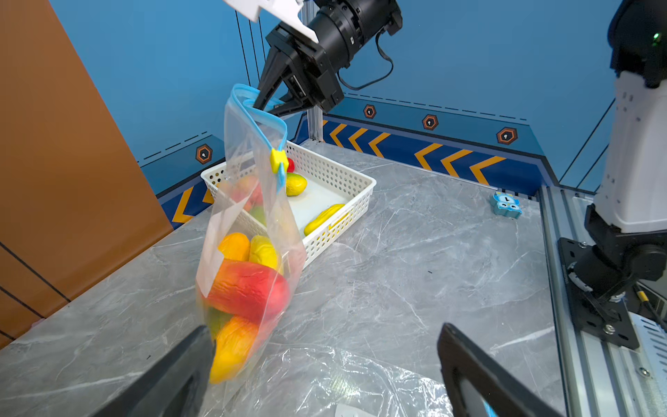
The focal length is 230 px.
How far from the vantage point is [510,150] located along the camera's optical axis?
0.624m

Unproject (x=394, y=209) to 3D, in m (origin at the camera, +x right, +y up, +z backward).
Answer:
(0.165, -0.012, -0.569)

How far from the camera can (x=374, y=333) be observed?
35.7 cm

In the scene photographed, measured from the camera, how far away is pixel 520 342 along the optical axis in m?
0.342

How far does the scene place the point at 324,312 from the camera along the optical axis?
383mm

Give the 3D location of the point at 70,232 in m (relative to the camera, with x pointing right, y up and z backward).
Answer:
(-0.443, -0.046, -0.403)

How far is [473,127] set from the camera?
64.6cm

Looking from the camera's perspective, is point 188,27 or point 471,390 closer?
point 471,390

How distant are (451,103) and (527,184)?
0.973 feet

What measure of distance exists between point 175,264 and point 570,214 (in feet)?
2.870

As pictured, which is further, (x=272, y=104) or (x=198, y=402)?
(x=272, y=104)

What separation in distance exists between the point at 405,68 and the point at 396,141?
20.4 cm

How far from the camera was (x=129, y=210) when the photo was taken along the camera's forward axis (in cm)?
47.0

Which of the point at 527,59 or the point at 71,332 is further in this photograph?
the point at 527,59

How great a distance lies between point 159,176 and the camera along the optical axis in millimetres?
504

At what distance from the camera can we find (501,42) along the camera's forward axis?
53.1 centimetres

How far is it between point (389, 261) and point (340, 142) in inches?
22.35
